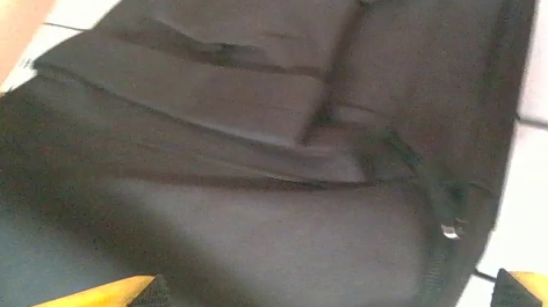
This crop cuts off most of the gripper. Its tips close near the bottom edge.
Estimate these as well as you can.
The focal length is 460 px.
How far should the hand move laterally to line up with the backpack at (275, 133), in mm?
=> Something like 27 mm to the left.
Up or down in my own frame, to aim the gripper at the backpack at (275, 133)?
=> The gripper should go down.
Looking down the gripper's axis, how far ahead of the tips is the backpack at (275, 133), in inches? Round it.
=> 6 in ahead.
